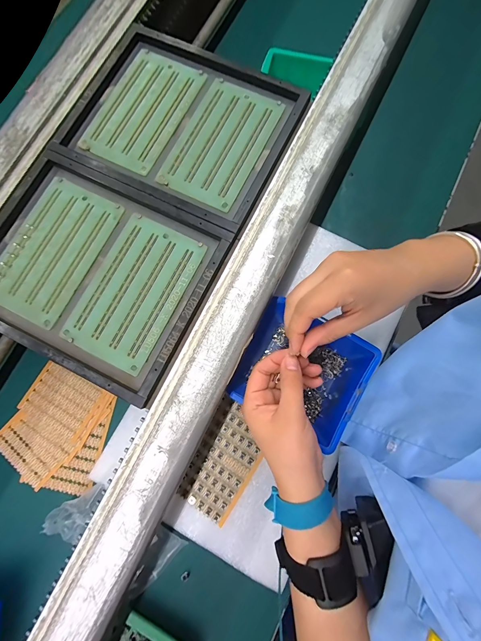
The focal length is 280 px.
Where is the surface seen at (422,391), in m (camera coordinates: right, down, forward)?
(0.162, 0.063, 0.252)

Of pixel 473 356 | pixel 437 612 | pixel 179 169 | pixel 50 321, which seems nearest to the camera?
pixel 437 612

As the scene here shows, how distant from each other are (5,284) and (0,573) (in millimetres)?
339

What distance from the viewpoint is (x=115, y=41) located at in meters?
0.31

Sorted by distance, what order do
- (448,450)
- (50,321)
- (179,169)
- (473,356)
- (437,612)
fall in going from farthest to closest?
(179,169) > (50,321) > (473,356) > (448,450) > (437,612)

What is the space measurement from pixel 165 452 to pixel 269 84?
37.9 centimetres

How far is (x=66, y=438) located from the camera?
1.128 ft

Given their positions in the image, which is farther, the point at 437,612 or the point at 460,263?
the point at 460,263

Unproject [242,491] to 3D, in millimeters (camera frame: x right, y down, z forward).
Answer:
(2, 195, 323)

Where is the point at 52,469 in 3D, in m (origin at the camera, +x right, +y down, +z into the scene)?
(-0.226, 0.179, 0.340)

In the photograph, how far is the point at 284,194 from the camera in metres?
0.28

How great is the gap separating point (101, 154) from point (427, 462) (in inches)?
16.08

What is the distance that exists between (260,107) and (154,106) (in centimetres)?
11.5

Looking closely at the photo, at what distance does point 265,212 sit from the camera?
277mm

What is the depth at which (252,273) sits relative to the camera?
26.1cm

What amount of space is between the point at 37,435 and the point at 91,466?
7.8 cm

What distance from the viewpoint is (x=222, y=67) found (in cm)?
30.7

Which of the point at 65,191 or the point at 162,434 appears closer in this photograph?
the point at 162,434

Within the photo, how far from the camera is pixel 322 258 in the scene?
1.219 feet

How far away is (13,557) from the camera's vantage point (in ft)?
1.14

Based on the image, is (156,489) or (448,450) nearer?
(448,450)

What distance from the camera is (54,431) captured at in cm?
34.6

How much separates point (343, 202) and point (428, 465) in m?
0.34
